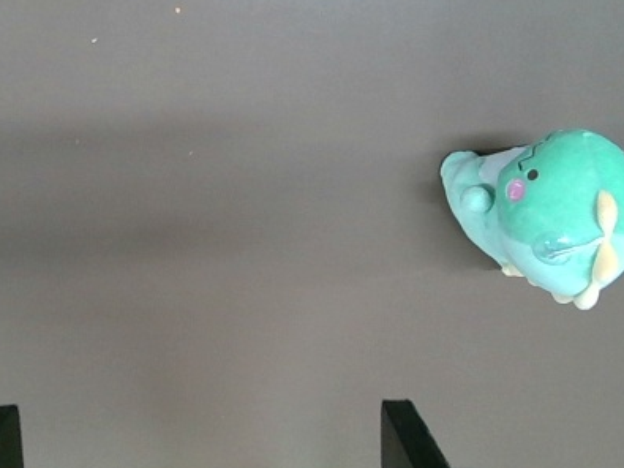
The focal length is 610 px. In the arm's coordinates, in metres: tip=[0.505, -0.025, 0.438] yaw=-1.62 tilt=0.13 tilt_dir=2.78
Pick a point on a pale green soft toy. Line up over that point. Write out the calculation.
Pale green soft toy: at (556, 207)
Going straight down, the gripper lands at: (244, 143)
Gap right in the image: about 0.223 m
Gap up in the image: about -0.018 m
Image right, in the arm's axes = (cos(yaw), sin(yaw)) = (cos(-1.62), sin(-1.62)) = (-0.049, -0.999)
Image up, in the arm's axes = (-sin(yaw), cos(yaw)) = (0.999, -0.049)
Move = gap right * image right + gap up * image up = 0.223 * (-0.049, -0.999) + (-0.018) * (0.999, -0.049) = (-0.029, -0.222) m
Goal = tip + move = (0.505, -0.025) + (-0.029, -0.222) = (0.476, -0.247) m
Distance to move = sqrt((-0.029)^2 + (-0.222)^2) = 0.224 m
Lined up before the move (within 0.02 m)? 0.224 >= 0.02, so no
